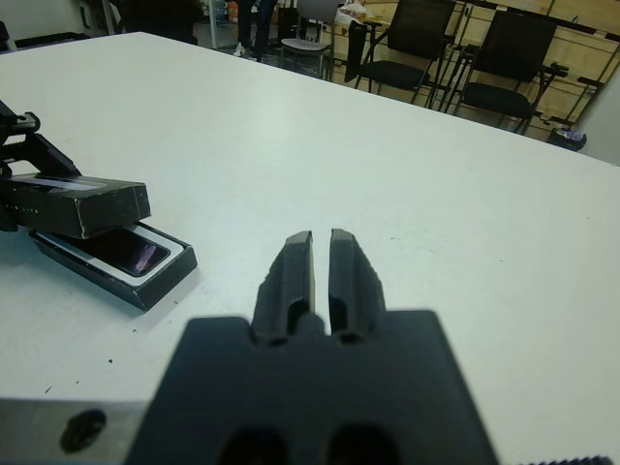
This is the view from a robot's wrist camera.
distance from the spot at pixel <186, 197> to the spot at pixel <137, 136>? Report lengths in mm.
About 153 millimeters apart.
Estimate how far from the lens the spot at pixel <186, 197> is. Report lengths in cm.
Looks like 28.5 centimeters.
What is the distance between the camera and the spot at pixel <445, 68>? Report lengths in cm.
Close to 222.7 centimeters.
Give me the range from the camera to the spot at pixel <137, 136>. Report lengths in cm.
Somewhere near 36.0 centimeters.
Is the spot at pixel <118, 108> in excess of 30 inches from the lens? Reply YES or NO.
NO.
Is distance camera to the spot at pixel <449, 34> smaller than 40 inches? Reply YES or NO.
NO.
